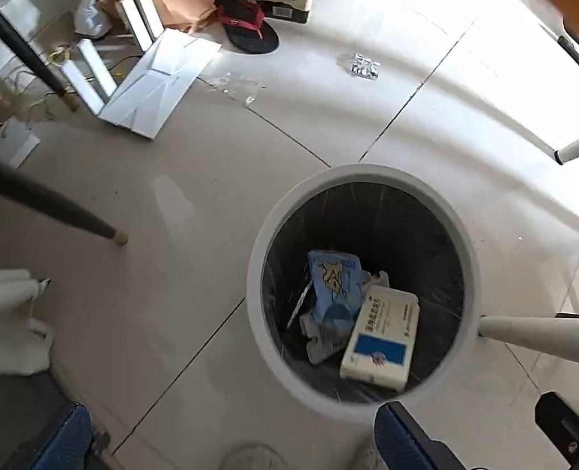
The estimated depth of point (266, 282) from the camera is 31.5 cm.
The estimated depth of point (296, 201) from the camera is 31.5 cm.
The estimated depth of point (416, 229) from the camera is 37.6 cm.
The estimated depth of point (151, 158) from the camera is 57.8 cm.
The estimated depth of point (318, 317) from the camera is 36.3 cm.
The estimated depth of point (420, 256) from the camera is 39.7 cm.
